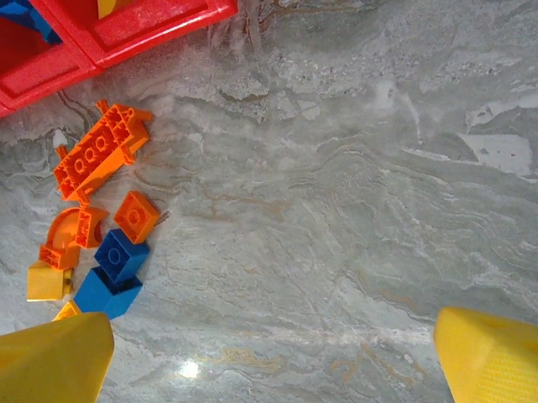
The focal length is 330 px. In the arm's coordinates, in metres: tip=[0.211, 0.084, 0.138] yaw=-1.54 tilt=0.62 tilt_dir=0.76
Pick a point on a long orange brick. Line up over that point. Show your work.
Long orange brick: pixel (94, 154)
Going straight down, the gripper lands at: (358, 257)
Gap right in the image ≈ -0.205 m
Gap up in the image ≈ 0.077 m
Image right, in the arm's axes = (cos(yaw), sin(yaw)) = (cos(-1.54), sin(-1.54)) = (0.031, -1.000)
Image up, in the arm's axes = (-sin(yaw), cos(yaw)) = (1.000, 0.031)
Move = gap right × image right + gap up × image up = -0.205 × (0.031, -1.000) + 0.077 × (1.000, 0.031) = (0.071, 0.207) m
Target = tip + move = (0.211, 0.084) + (0.071, 0.207) = (0.282, 0.291) m
Distance to move = √(0.071² + 0.207²) = 0.219 m
Lined up before the move (within 0.02 m)? 0.219 ≥ 0.02, so no
